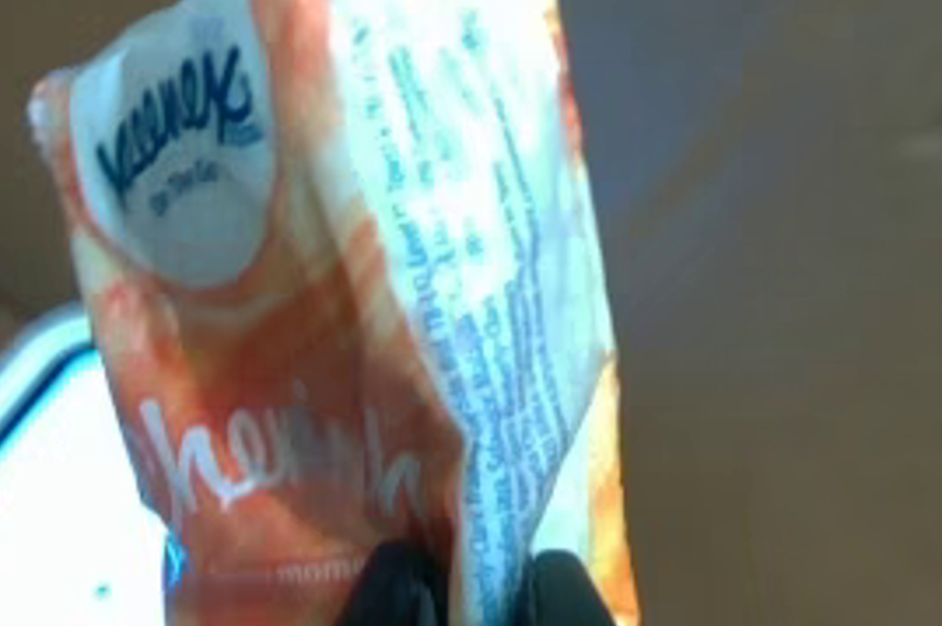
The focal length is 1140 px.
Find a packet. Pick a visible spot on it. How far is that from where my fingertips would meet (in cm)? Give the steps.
Where the fingertips would meet: at (505, 608), depth ~ 9.5 cm
Packet: at (313, 141), depth ~ 8.7 cm
Ahead = object depth - fingertip depth = 8.7 - 9.5 = -0.8 cm
Right of the fingertips ~ -1.5 cm
Down from the fingertips ~ -3.9 cm
Distance = sqrt(ahead**2 + right**2 + down**2) = sqrt((-0.8)**2 + (-1.5)**2 + (-3.9)**2) = 4.3 cm
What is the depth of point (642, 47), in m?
0.24
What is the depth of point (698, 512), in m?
0.31
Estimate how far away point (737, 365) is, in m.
0.28
